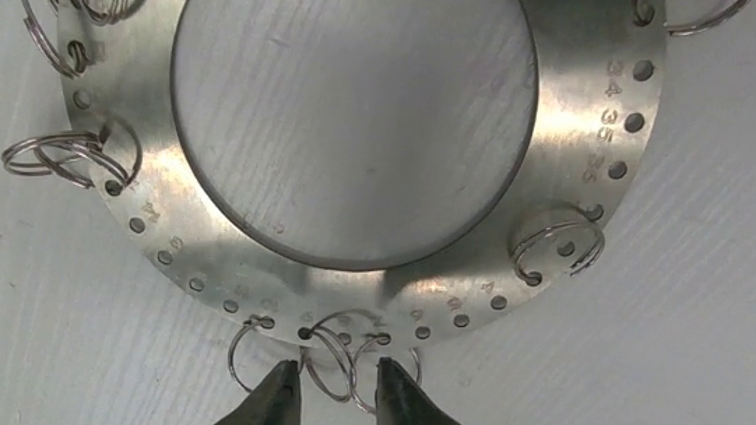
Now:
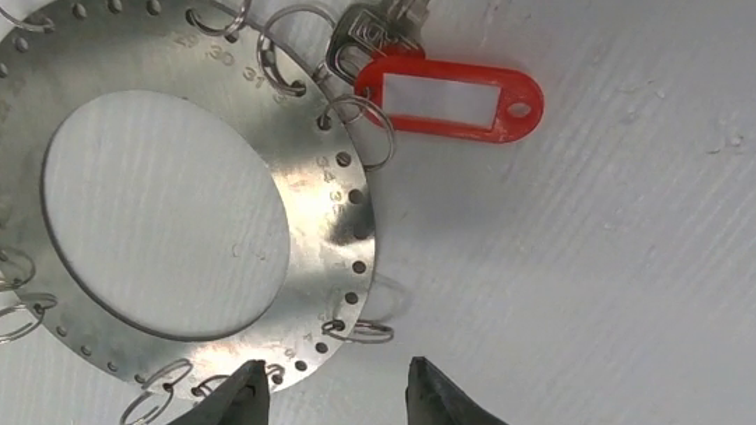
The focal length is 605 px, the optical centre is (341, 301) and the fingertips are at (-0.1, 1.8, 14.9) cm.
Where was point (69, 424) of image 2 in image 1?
[13, 416]
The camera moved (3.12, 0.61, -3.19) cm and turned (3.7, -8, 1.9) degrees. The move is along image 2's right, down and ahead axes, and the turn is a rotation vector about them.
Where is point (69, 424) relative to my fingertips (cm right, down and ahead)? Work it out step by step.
In image 1: (13, 416)
Lens distortion: small
With the camera's turn undone = (13, 416) rotated by (-3.7, 8, -1.9) degrees = (116, 458)
Parallax in x = 116 - 69 = 47 px
Pixels from centre = 116 - 341 = -225 px
Depth = (focal length * move right - pixels from centre * move ahead) / parallax = (605 * 3.12 - (-225) * (-3.19)) / 47 = (1887.6 - 717.75) / 47 = 1169.85 / 47 = 24.9 cm
Right of the camera = (x - centre x) * depth / focal length = (69 - 341) * 24.9 / 605 = -11.2 cm
Down from the camera = (y - centre y) * depth / focal length = (424 - 301) * 24.9 / 605 = 5.1 cm
From the fingertips = (right, down, depth) - fingertips = (-11.2, 5.1, 24.9) - (-0.1, 1.8, 14.9) = (-11.1, 3.3, 10.0) cm
Would the fingertips close on that exact spot? no
